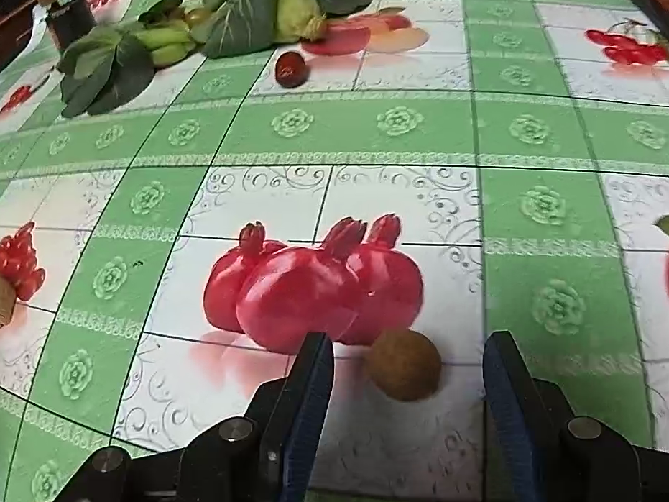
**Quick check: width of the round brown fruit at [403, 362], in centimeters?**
2.4 centimeters

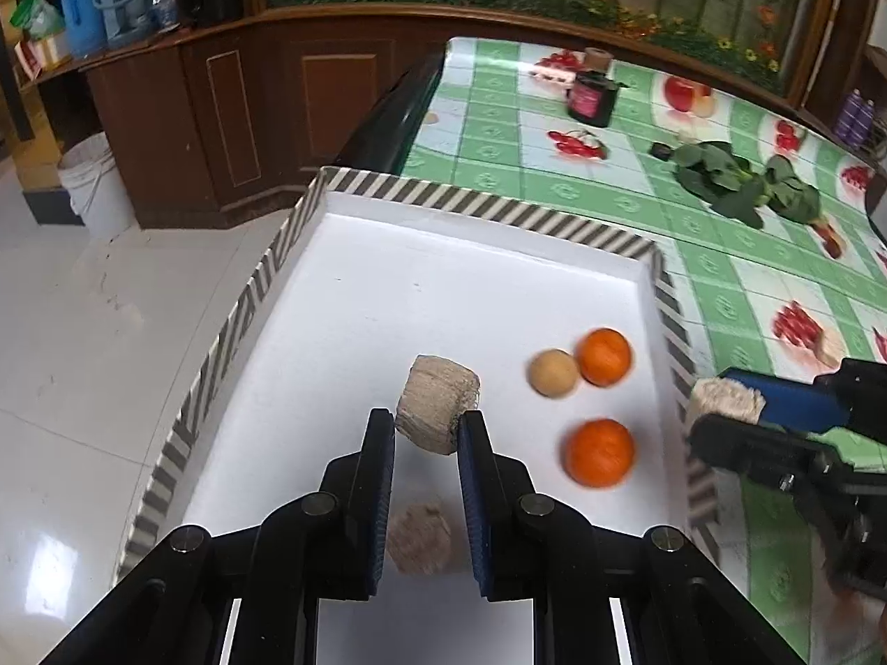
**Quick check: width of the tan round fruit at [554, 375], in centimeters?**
2.5 centimeters

